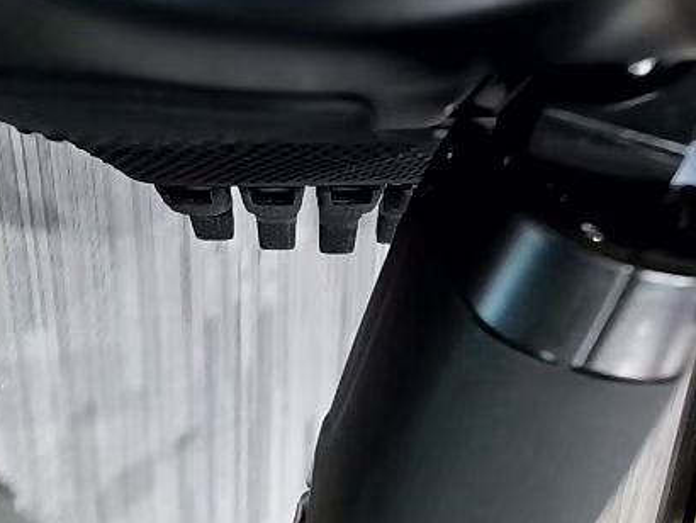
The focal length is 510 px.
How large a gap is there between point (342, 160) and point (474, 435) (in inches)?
2.01

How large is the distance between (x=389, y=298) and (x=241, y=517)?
0.954m

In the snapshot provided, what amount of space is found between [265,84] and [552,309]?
3.7 cm

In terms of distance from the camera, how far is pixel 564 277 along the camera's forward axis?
5.0cm

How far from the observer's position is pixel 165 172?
95 millimetres

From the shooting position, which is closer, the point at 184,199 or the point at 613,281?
the point at 613,281

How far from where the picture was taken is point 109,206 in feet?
2.085

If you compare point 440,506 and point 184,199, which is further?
point 184,199

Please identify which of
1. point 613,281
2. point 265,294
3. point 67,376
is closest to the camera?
point 613,281

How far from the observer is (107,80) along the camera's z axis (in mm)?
55

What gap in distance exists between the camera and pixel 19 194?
1.869ft

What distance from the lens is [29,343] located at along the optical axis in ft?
1.980

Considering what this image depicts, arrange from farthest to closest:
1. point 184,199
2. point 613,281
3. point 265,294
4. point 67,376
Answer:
point 265,294, point 67,376, point 184,199, point 613,281

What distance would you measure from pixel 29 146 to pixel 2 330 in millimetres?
216

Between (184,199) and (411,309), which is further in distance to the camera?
(184,199)

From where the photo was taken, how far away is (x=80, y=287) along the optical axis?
0.630 m

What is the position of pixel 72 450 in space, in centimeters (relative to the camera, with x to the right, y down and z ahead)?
(-37.1, 25.6, 66.0)

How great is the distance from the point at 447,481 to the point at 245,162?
6.1 cm

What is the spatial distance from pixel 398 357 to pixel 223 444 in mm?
844

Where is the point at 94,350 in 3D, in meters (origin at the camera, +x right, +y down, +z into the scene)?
(-0.336, 0.119, 0.656)

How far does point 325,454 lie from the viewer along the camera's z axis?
0.069 meters

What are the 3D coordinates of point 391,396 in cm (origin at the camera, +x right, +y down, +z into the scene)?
(0.5, 1.6, 5.9)

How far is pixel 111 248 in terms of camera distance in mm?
647
